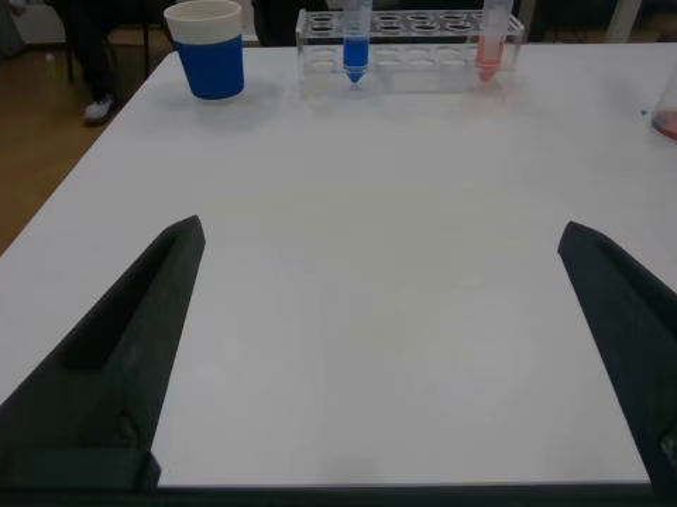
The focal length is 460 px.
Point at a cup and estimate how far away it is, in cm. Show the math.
Pixel: (203, 21)
Edges: (179, 53), (241, 46)
Span in pixels = √((241 − 179)² + (53 − 46)²) = 62 px
Real span ≈ 6.3 cm
Depth = focal length × real span / span in pixels = 460 × 6.3 / 62 = 46.7 cm
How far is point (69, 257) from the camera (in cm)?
32.6
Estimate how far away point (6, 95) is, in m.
2.262
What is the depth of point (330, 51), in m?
0.596
